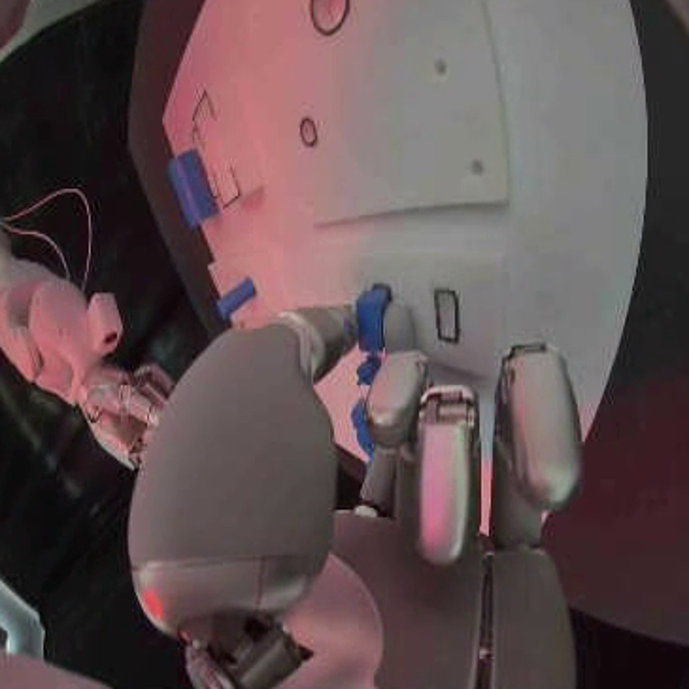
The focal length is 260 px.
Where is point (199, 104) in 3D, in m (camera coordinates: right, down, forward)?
(-0.110, -0.148, 0.147)

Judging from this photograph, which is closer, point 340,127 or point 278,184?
point 340,127

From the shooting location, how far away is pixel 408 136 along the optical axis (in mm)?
88

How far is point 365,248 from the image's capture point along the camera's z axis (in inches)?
5.40

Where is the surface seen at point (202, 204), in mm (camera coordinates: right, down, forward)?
(-145, -117, 229)

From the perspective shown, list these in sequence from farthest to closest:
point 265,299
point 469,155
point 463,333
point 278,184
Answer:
point 265,299
point 278,184
point 463,333
point 469,155

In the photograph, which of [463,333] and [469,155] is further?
[463,333]

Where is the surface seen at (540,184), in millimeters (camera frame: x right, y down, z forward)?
(67, -45, 68)

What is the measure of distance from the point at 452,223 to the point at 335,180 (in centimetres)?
6.1

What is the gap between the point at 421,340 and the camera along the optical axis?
0.446ft

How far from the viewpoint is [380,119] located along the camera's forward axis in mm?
91

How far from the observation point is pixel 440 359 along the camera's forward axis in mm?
132

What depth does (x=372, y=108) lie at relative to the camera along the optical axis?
0.091 m

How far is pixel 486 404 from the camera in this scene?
0.125 m

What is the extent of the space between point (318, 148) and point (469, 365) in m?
0.117

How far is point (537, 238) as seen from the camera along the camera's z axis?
3.03 inches

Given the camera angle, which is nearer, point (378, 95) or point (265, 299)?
point (378, 95)

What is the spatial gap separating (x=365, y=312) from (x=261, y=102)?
0.402 feet

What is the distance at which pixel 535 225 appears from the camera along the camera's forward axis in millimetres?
76

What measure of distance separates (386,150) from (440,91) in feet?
0.102

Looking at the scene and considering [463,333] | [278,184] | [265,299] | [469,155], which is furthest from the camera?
[265,299]

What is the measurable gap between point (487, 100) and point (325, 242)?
112 millimetres

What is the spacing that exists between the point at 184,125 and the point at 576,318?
33.9 centimetres
